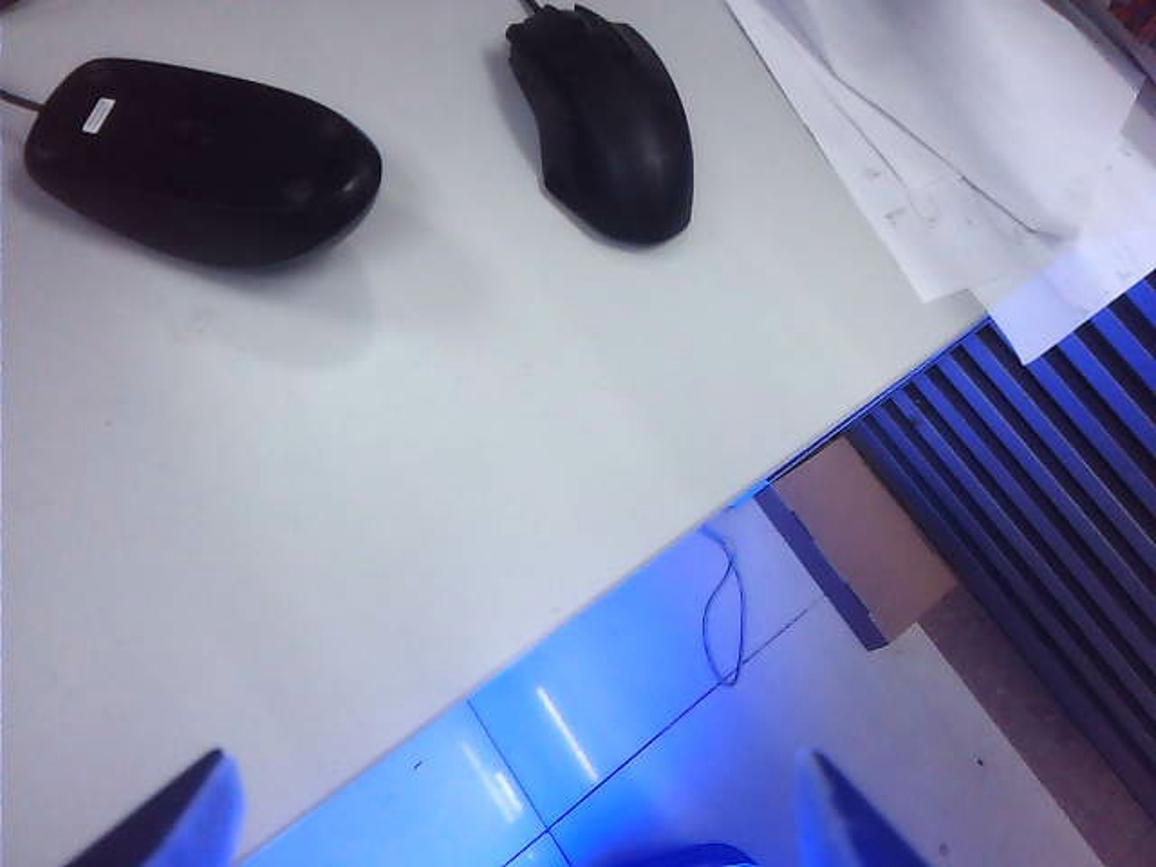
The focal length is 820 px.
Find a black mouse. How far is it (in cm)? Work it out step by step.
Position in the image: (600, 91)
Opposite edges: (541, 138), (678, 99)
Apparent size = sqrt((678 - 541)**2 + (138 - 99)**2) = 142 px
True size ~ 6.0 cm
Depth = focal length * true size / apparent size = 820 * 6.0 / 142 = 34.6 cm
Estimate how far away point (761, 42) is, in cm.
42.2
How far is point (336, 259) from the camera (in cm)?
29.5
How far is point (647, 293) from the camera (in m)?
0.332
